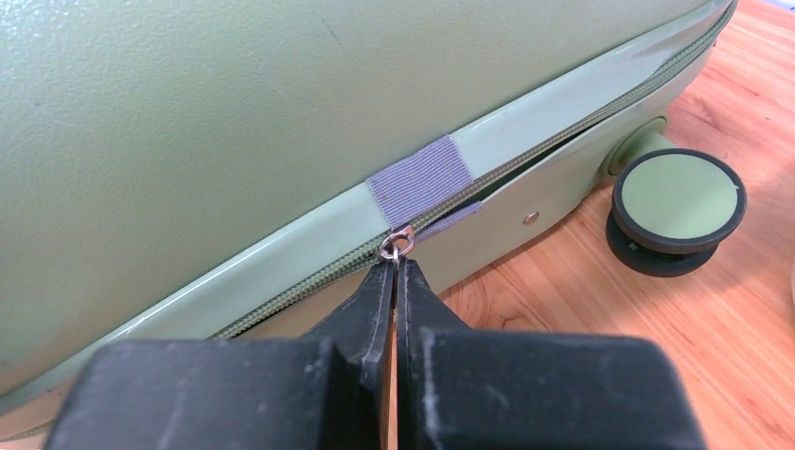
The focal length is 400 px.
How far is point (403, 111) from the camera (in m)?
0.120
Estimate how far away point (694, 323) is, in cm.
20.5
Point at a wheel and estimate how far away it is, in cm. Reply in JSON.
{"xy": [680, 199], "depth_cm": 18.9}
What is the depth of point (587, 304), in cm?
22.2
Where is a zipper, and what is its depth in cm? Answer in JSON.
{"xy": [360, 258], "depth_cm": 12.7}
